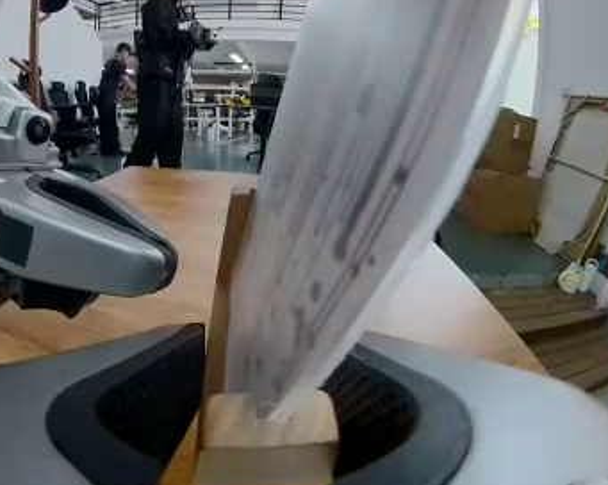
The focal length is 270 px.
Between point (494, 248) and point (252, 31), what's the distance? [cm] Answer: 582.2 centimetres
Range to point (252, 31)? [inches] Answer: 180.0 inches
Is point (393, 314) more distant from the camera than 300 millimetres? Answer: Yes
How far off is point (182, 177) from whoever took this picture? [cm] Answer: 88.3 centimetres
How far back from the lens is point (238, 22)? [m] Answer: 4.479 metres
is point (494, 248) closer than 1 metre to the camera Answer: No
